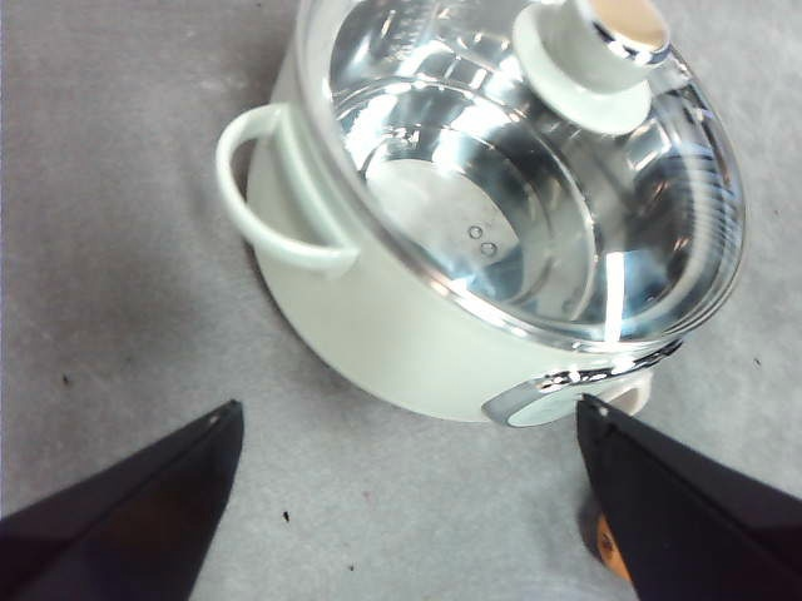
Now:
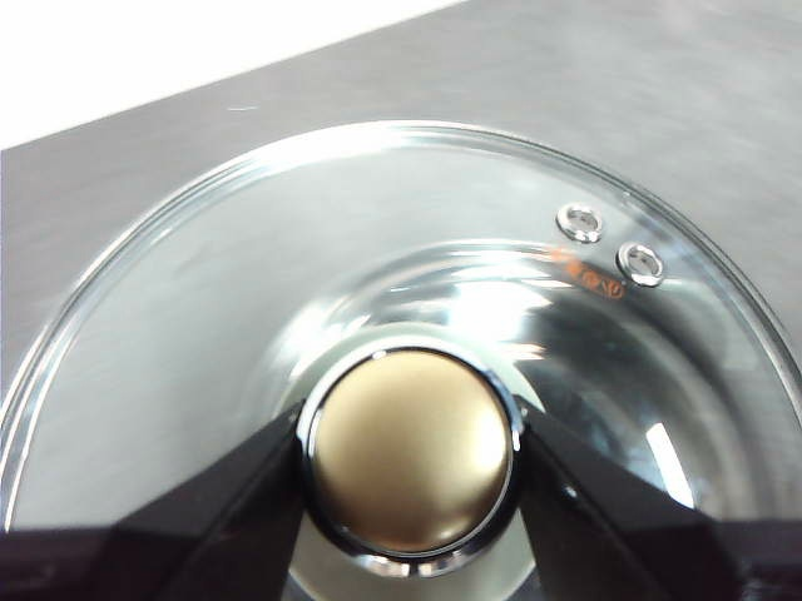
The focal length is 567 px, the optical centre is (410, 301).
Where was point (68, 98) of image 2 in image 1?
out of view
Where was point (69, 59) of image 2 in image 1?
out of view
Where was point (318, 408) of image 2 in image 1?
moved
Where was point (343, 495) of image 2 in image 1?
moved
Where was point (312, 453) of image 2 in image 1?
moved
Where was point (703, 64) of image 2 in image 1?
out of view
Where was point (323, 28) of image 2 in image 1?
out of view
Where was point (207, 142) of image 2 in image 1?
out of view
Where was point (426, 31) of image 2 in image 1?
out of view
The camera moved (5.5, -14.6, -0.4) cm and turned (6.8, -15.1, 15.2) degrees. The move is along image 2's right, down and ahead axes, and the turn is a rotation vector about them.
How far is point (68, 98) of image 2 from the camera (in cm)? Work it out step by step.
In image 1: out of view, so can't triangulate
Estimated depth ≈ 56.0 cm
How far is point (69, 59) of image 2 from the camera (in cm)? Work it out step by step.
In image 1: out of view, so can't triangulate
Estimated depth ≈ 53.3 cm
